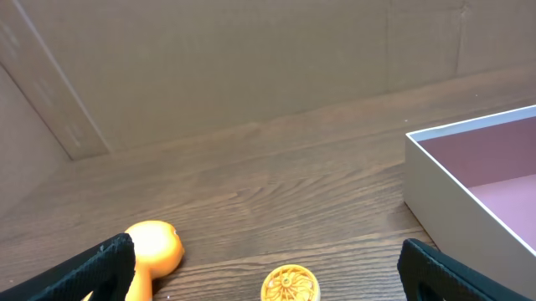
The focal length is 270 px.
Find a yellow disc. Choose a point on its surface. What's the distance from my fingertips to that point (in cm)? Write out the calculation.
Where the fingertips would meet: pixel (266, 247), depth ≈ 9.5 cm
Yellow disc: pixel (291, 283), depth ≈ 23.6 cm
Forward = object depth - fingertip depth = 23.6 - 9.5 = 14.1 cm
Right of the fingertips ≈ 2.0 cm
Down from the fingertips ≈ 8.2 cm
Distance = √(forward² + right² + down²) = √(14.1² + 2.0² + 8.2²) = 16.4 cm
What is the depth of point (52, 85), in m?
0.568
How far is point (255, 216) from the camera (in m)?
0.353
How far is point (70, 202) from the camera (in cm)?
49.1
